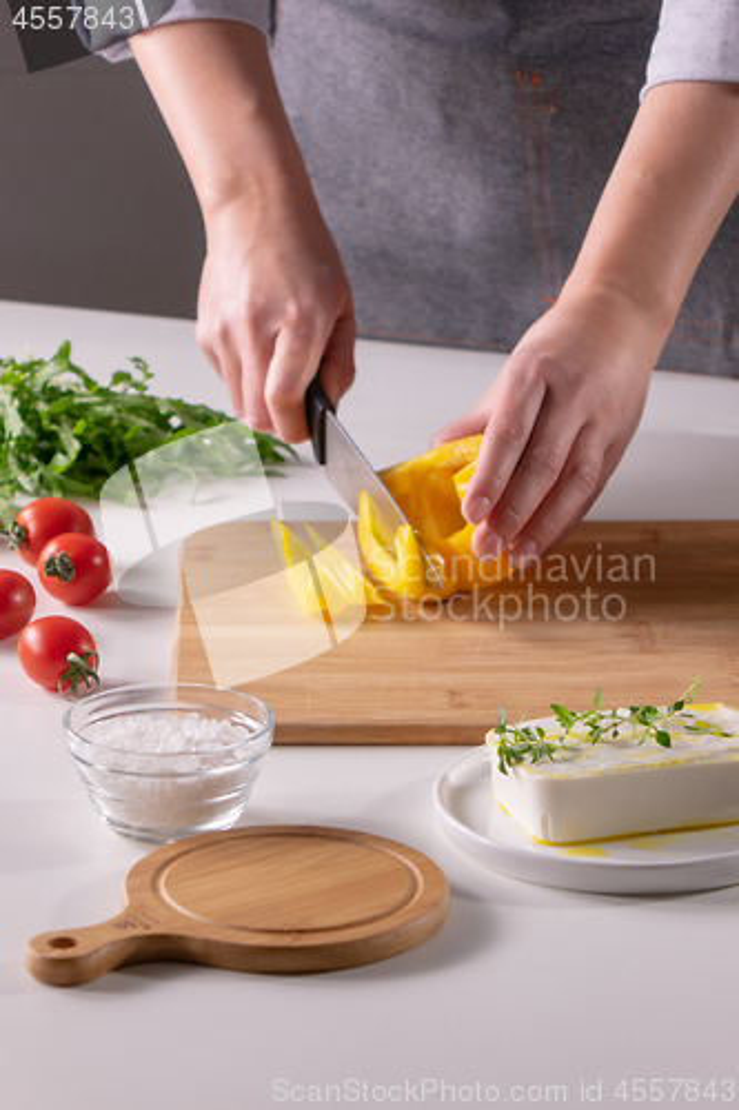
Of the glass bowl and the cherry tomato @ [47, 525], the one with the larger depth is the cherry tomato.
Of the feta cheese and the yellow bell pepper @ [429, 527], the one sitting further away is the yellow bell pepper.
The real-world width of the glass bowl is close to 3 in.
